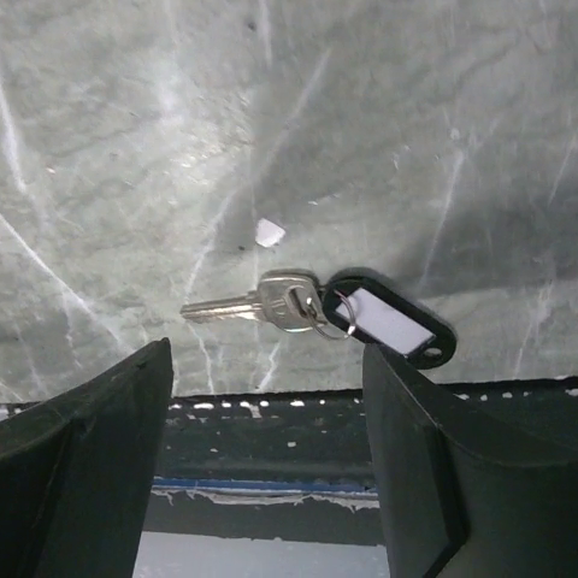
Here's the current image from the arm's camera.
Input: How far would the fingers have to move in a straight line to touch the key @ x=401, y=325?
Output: 4.5 cm
